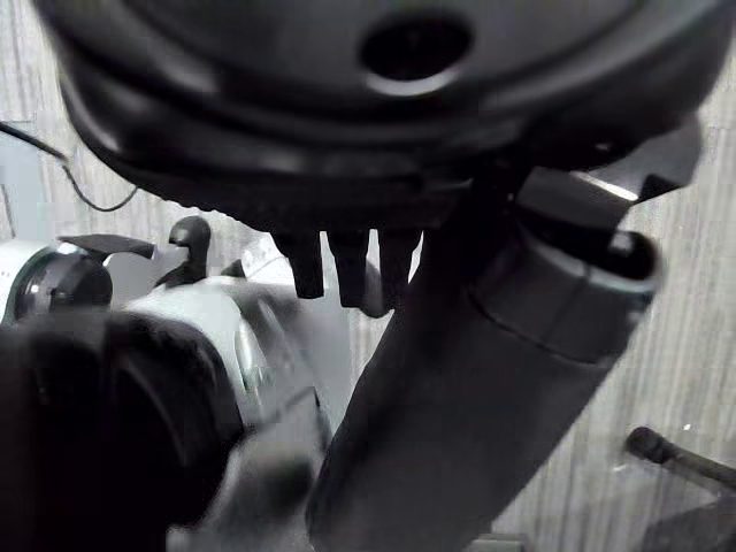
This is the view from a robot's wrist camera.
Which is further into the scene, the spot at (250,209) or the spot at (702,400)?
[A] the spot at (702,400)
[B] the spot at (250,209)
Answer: A
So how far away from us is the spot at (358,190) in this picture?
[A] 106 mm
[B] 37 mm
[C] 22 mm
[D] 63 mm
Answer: D
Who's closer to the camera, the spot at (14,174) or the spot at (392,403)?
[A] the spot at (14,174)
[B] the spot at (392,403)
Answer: B
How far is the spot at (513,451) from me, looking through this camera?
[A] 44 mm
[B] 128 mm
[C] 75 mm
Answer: C
